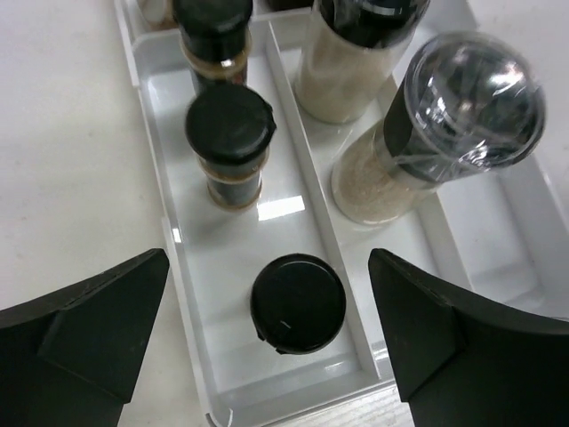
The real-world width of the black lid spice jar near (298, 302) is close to 0.040 m.
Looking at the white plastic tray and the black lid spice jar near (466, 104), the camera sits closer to the black lid spice jar.
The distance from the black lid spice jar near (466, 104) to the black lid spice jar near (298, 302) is 0.106 m.
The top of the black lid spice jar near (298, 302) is 0.111 m above the tabletop.
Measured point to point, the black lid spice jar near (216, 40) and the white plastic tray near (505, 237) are 0.259 m apart.
